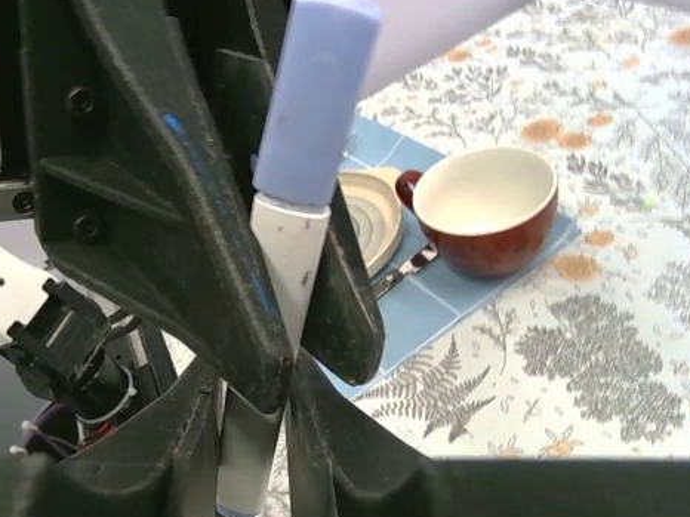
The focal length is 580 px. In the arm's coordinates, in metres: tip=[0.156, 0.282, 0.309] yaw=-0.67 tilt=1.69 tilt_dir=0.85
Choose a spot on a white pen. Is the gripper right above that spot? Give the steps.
White pen: pixel (335, 25)
Where the gripper would land: (255, 359)
Error right in the picture ~ 0.044 m
Error up in the picture ~ -0.015 m, ignoring height (the point only appears above the landing spot because of the viewpoint)
Picture right, in the arm's axes = (cos(yaw), sin(yaw)) = (cos(-0.67), sin(-0.67)) = (0.784, -0.621)
Picture up, in the arm's axes = (-sin(yaw), cos(yaw)) = (0.621, 0.784)
Move = error right * picture right + error up * picture up = 0.044 * (0.784, -0.621) + (-0.015) * (0.621, 0.784) = (0.025, -0.039) m
New position = tip + move = (0.156, 0.282) + (0.025, -0.039) = (0.181, 0.243) m
Distance to move = sqrt(0.025**2 + (-0.039)**2) = 0.046 m
Lined up (within 0.02 m)? 0.046 >= 0.02, so no
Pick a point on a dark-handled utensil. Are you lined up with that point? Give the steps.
Dark-handled utensil: pixel (390, 285)
Where the gripper would land: (255, 359)
Error right in the picture ~ 0.016 m
Error up in the picture ~ 0.304 m
Picture right, in the arm's axes = (cos(yaw), sin(yaw)) = (cos(-0.67), sin(-0.67)) = (0.784, -0.621)
Picture up, in the arm's axes = (-sin(yaw), cos(yaw)) = (0.621, 0.784)
Move = error right * picture right + error up * picture up = 0.016 * (0.784, -0.621) + 0.304 * (0.621, 0.784) = (0.201, 0.228) m
New position = tip + move = (0.156, 0.282) + (0.201, 0.228) = (0.357, 0.510) m
Distance to move = sqrt(0.201**2 + 0.228**2) = 0.304 m
Lined up (within 0.02 m)? 0.304 >= 0.02, so no
